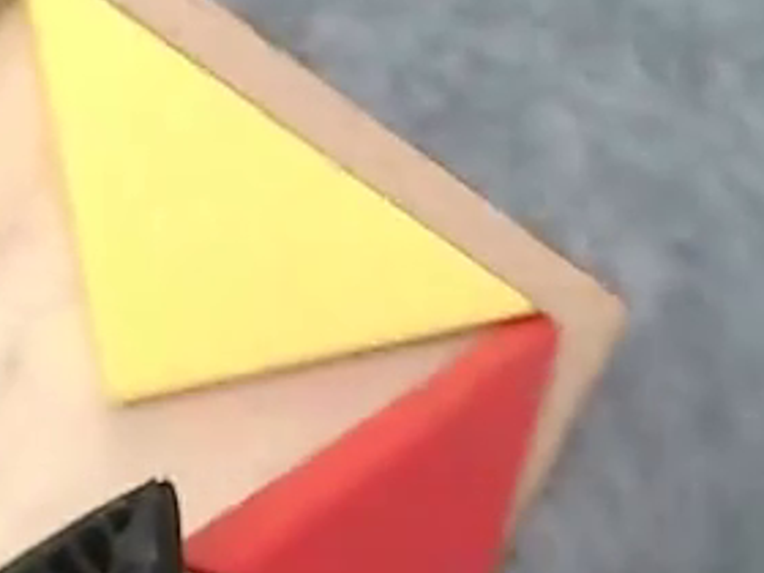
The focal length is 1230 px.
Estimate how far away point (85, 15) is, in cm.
18.4
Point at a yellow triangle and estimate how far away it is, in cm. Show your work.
Position in the image: (238, 255)
Edges: (101, 374), (279, 123)
Size in pixels = √((279 − 101)² + (374 − 123)²) = 308 px
Actual size ≈ 4.7 cm
Depth = focal length × actual size / size in pixels = 1230 × 4.7 / 308 = 18.8 cm
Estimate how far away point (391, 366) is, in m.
0.20
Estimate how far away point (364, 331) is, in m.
0.19
